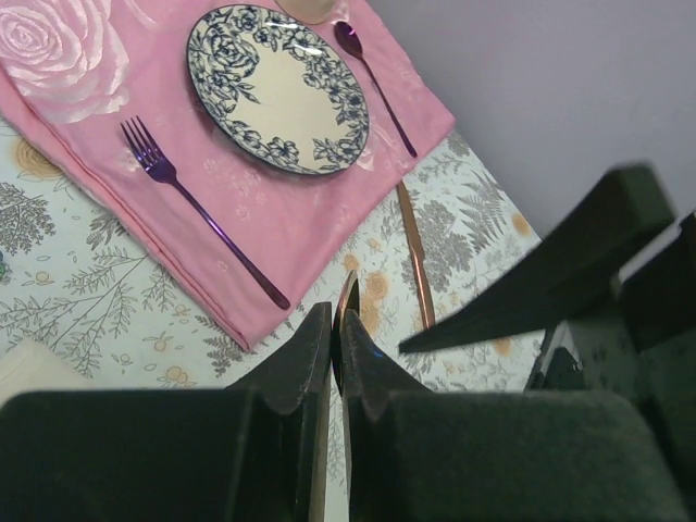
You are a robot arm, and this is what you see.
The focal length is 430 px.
how far is it the spot at pixel (171, 252) to the spot at pixel (525, 116)
Report lengths in mm. Leave out the unit. 550
What is the depth value of the spot at pixel (525, 116) (mm)? Leave out the unit. 636
The spot at pixel (334, 52) or the spot at pixel (198, 378), which one's closer? spot at pixel (198, 378)
The spot at pixel (434, 168) — depth (mm)? Leave out the unit. 602
